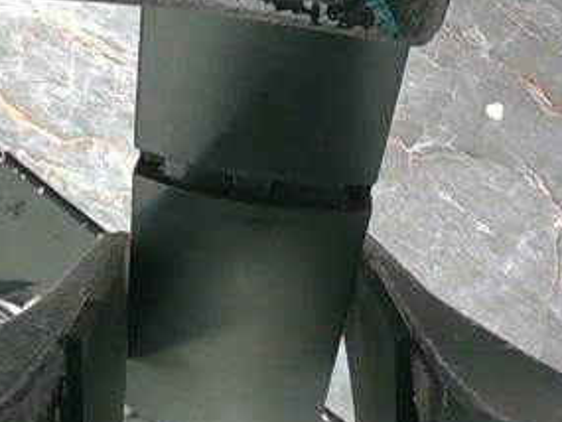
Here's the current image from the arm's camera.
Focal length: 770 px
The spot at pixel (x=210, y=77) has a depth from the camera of 4.2 in.
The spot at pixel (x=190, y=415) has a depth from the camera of 5.5 in.
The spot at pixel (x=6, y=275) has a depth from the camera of 13.5 in.
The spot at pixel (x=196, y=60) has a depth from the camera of 4.2 in.
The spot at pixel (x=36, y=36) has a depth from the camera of 11.7 in.
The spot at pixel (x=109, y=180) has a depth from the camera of 12.7 in.
